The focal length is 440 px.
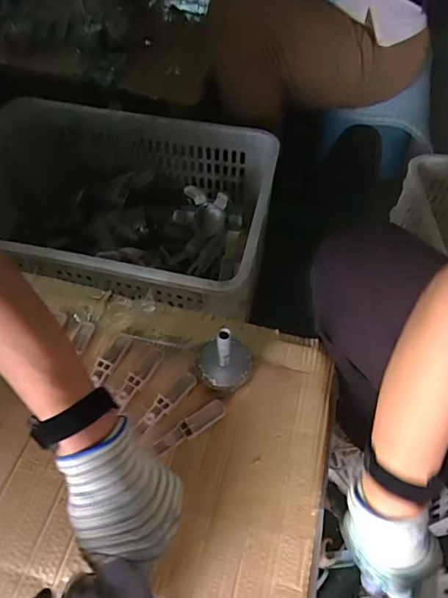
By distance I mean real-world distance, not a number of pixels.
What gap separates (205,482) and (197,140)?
61.5cm

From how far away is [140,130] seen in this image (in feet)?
2.753

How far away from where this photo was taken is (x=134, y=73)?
4.308 feet

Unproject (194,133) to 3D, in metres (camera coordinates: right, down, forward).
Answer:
(-0.055, -0.306, 0.820)

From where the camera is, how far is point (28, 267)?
26.99 inches

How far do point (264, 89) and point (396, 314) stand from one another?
71.1 cm

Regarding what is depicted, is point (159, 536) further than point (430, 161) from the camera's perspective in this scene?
No

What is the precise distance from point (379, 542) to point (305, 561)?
7.3 centimetres

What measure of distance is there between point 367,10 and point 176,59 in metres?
0.491

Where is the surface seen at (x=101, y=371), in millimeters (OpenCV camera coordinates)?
(-144, 85, 524)

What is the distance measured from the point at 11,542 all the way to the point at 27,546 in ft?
0.058

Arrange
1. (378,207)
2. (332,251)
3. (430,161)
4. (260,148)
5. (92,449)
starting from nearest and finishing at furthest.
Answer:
1. (92,449)
2. (332,251)
3. (430,161)
4. (260,148)
5. (378,207)

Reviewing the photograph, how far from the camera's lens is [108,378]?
1.725ft

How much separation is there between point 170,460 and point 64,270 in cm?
35.9

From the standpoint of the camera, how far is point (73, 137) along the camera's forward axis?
906 mm

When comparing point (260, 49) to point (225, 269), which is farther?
point (260, 49)

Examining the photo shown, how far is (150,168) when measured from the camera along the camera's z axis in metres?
0.898

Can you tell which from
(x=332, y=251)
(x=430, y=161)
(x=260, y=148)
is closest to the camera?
(x=332, y=251)

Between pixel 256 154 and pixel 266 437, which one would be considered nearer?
pixel 266 437

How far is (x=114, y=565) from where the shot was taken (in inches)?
13.77

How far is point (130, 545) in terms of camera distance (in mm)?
357

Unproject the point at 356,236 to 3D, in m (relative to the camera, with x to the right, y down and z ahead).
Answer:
(0.151, -0.071, 0.506)

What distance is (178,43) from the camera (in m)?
1.119
